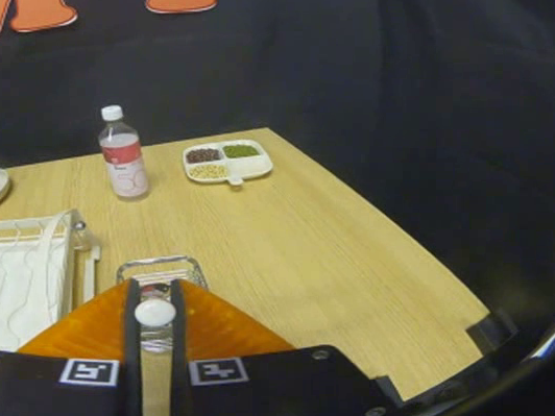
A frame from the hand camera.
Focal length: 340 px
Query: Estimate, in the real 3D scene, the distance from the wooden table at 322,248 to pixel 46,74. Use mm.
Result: 689 millimetres.
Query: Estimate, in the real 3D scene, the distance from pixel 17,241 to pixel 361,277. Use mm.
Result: 453 millimetres.
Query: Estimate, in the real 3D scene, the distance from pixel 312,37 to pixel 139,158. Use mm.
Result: 623 millimetres.
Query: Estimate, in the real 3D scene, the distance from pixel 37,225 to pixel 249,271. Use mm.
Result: 277 millimetres.
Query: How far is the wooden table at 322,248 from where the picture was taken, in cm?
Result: 43.1 centimetres.
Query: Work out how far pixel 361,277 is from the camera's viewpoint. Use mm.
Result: 384 millimetres.
